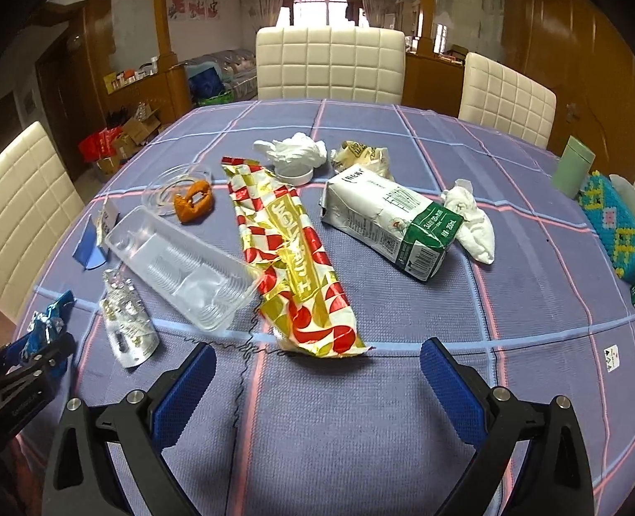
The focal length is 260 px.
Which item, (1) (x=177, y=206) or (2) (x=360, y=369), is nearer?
(2) (x=360, y=369)

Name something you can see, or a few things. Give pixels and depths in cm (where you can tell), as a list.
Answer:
- orange scrap (194,204): 21.5 cm
- green cup (573,166)
- clear plastic tray (185,262)
- silver blister pack (127,320): 14.7 cm

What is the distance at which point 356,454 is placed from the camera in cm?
10.3

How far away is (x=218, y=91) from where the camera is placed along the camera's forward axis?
2.118 meters

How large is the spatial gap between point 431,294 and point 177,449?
0.641 feet

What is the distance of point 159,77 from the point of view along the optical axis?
1.441 m

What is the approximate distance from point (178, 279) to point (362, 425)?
0.163m

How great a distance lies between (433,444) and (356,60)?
2.433 ft

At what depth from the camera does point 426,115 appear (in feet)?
1.482

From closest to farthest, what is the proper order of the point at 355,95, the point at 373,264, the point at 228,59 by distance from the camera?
the point at 373,264 < the point at 355,95 < the point at 228,59

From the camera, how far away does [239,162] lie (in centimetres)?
21.9

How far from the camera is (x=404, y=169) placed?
281 mm

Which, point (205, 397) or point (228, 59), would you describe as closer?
point (205, 397)

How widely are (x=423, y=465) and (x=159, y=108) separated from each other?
2.583 meters

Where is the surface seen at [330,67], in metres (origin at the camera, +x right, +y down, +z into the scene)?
(0.035, -0.502, 0.535)

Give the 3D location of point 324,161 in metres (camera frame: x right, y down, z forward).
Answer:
(0.007, -0.102, 0.258)

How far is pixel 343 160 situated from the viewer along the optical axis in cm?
24.5

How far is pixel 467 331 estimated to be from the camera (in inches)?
5.82
